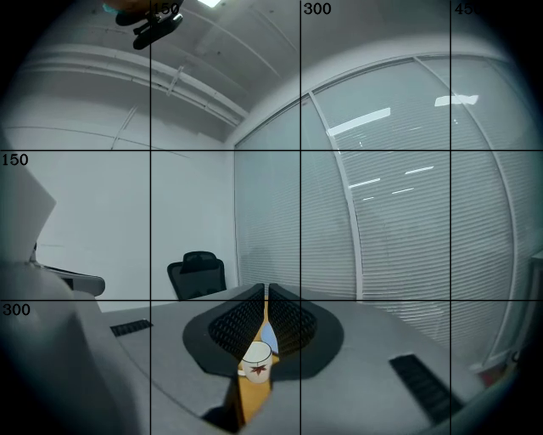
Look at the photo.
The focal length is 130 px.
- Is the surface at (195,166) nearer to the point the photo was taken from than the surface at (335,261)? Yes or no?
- No.
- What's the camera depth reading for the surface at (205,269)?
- ~41.1 inches.
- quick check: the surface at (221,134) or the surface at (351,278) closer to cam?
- The surface at (351,278).
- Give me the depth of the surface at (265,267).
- ~42.0 inches.
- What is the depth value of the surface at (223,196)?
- ~64.0 inches.
